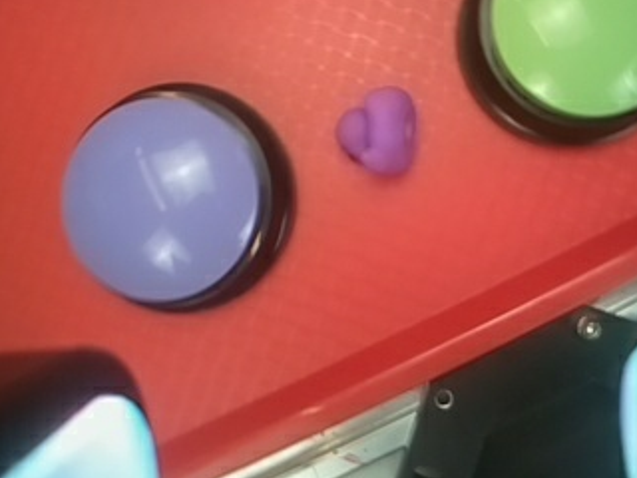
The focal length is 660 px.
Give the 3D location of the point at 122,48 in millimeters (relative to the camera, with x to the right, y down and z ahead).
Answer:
(-81, -77, 269)

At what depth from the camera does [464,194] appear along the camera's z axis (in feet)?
0.840

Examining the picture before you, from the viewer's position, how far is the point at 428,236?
0.258 meters

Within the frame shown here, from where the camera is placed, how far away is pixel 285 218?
0.253 m

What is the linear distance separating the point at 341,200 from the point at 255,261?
0.138 feet

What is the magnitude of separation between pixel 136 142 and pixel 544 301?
6.23 inches

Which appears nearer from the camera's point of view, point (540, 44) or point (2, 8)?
point (540, 44)

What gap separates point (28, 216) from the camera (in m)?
0.277

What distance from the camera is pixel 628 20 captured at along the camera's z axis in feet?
0.694

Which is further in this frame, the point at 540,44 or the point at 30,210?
the point at 30,210

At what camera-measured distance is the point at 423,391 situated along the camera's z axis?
0.250 m

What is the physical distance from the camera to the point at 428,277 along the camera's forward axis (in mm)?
259

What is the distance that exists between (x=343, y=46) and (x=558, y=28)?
86 millimetres

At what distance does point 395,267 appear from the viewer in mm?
261

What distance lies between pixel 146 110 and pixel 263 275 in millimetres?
77

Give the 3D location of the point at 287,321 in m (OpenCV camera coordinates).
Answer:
(-0.012, 0.032, 0.266)

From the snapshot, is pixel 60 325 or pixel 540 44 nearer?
pixel 540 44

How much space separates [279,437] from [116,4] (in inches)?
7.21

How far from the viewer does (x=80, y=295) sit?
10.85 inches

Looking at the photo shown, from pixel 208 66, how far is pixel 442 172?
104 millimetres

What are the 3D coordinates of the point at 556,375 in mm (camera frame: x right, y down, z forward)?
(86, 50, 236)
